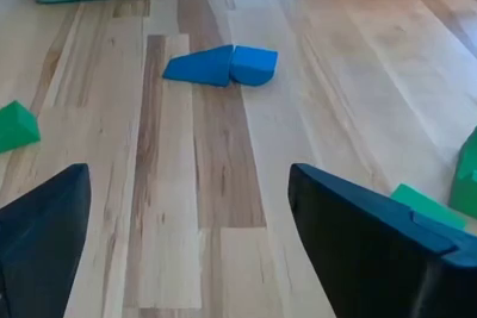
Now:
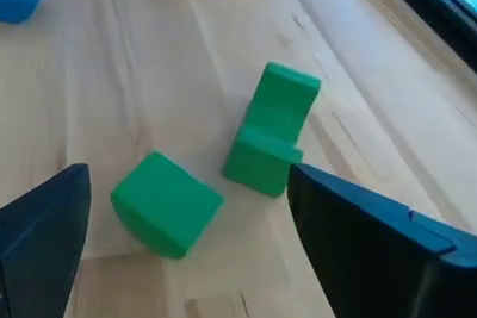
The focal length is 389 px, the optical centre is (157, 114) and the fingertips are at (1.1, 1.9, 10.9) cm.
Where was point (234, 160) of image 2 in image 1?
[459, 195]
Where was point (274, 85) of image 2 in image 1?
out of view
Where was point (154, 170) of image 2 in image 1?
[407, 197]
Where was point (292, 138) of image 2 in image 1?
out of view
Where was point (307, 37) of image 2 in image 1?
out of view
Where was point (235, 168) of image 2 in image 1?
[464, 201]
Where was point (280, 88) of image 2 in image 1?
out of view
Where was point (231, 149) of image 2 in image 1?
[452, 187]
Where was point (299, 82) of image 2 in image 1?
out of view
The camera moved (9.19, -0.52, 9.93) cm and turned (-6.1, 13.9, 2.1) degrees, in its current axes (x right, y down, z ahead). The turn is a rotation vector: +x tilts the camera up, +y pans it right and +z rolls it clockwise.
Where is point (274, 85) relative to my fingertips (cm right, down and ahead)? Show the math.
Match in image 1: out of view, so can't triangulate
Depth ~ 20.1 cm
Right of the camera = (x - centre x) * depth / focal length = (274 - 157) * 20.1 / 389 = 6.0 cm
Down from the camera = (y - centre y) * depth / focal length = (85 - 114) * 20.1 / 389 = -1.5 cm
From the fingertips = (right, down, depth) - fingertips = (6.0, -1.5, 20.1) - (1.1, 1.9, 10.9) = (4.9, -3.4, 9.2) cm
Would closing now pinch that exact spot? no
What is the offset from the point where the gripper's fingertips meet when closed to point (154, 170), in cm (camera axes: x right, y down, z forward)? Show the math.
Match in image 1: (407, 197)
Lens distortion: small
With the camera's turn undone = (407, 197) rotated by (6.1, -13.9, -2.1) degrees = (289, 141)
Shift in x = 289 - 154 = 135 px
Pixels from centre = 289 - 157 = 132 px
Depth = (focal length * move right - pixels from centre * move ahead) / shift = (389 * 9.19 - 132 * 9.93) / 135 = (3574.91 - 1310.76) / 135 = 2264.15 / 135 = 16.8 cm
Right of the camera = (x - centre x) * depth / focal length = (154 - 157) * 16.8 / 389 = -0.1 cm
Down from the camera = (y - centre y) * depth / focal length = (170 - 114) * 16.8 / 389 = 2.4 cm
From the fingertips = (right, down, depth) - fingertips = (-0.1, 2.4, 16.8) - (1.1, 1.9, 10.9) = (-1.2, 0.5, 5.9) cm
Would closing now pinch that exact spot? no
